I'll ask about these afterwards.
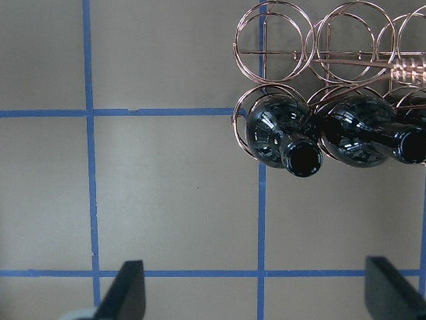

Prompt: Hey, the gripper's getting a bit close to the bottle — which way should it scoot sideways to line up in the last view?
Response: right

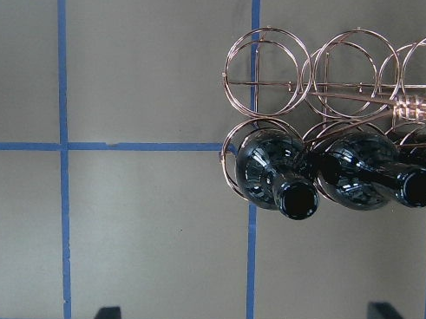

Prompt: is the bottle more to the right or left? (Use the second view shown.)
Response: right

